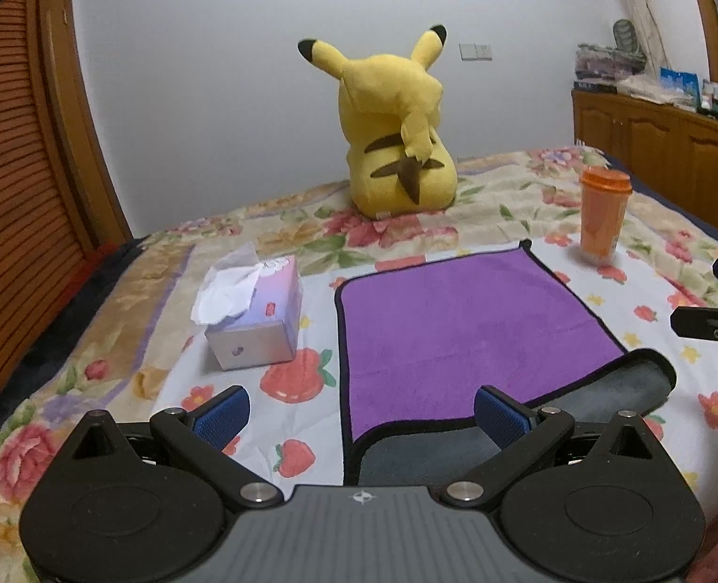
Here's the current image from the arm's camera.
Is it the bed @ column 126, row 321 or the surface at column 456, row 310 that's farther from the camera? bed @ column 126, row 321
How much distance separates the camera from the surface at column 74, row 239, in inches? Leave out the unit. 24.9
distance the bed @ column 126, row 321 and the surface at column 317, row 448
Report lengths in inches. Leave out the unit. 17.3
